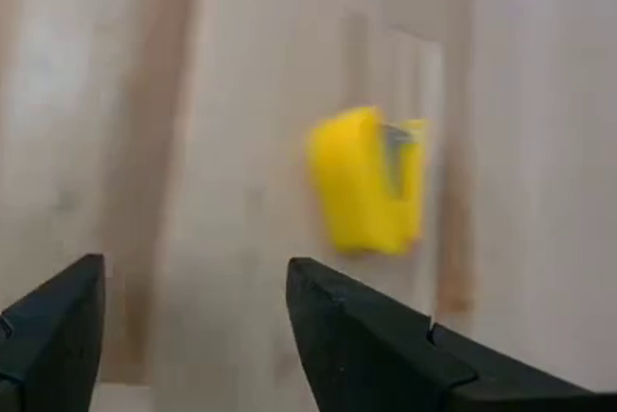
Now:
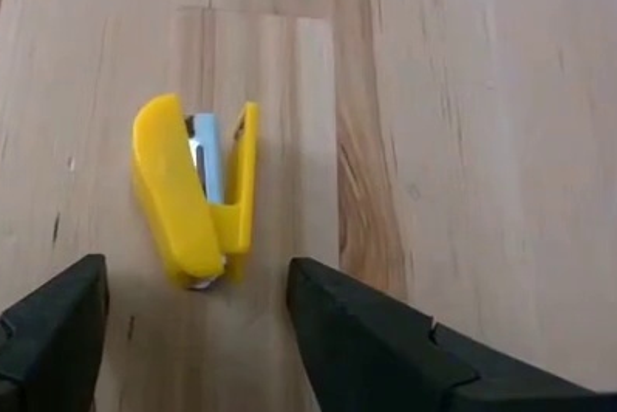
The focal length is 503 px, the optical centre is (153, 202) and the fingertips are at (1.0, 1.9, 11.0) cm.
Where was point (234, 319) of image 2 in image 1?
[387, 286]
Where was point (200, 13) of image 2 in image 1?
[358, 18]
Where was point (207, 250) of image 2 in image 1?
[391, 236]
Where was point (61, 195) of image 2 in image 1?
[257, 174]
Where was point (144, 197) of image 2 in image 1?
[326, 186]
